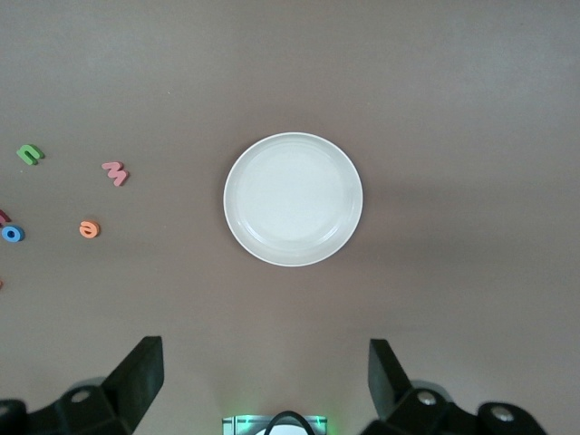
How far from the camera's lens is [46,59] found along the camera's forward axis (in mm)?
449

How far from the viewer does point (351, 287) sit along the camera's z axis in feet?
1.88

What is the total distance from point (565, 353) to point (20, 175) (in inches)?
37.37

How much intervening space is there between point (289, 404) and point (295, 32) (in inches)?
24.33

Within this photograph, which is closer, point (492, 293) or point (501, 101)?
point (501, 101)

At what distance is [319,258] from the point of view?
1.745ft

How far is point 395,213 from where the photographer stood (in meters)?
0.54

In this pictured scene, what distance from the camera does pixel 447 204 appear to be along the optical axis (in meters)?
0.54

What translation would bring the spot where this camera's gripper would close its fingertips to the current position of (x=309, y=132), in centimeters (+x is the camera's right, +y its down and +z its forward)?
(3.5, -18.1, 33.0)

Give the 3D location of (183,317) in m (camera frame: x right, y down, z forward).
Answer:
(-0.180, 0.163, 0.579)

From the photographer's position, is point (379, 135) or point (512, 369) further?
point (512, 369)

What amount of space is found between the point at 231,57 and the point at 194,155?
141mm

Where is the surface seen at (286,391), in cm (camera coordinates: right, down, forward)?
(-1.0, 31.4, 63.6)

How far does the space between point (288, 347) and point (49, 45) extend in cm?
56.3

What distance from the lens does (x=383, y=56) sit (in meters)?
0.47

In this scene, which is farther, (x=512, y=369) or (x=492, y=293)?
(x=512, y=369)

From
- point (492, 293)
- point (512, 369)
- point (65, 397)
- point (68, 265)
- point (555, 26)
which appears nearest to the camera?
point (65, 397)

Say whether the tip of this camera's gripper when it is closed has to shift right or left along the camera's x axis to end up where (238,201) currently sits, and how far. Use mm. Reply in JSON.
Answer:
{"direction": "left", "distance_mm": 67}

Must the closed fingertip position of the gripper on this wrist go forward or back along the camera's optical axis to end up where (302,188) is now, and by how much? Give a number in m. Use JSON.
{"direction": "forward", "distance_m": 0.350}

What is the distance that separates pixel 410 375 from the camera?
636 millimetres

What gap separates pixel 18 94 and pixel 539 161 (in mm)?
742

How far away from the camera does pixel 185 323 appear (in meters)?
0.58

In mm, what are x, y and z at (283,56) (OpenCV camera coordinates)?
(-12, -215, 462)

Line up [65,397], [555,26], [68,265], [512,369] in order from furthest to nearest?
[512,369] > [68,265] > [555,26] > [65,397]

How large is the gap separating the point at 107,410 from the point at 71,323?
574 millimetres

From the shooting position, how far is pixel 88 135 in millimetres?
481

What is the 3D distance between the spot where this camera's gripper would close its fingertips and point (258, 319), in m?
0.44
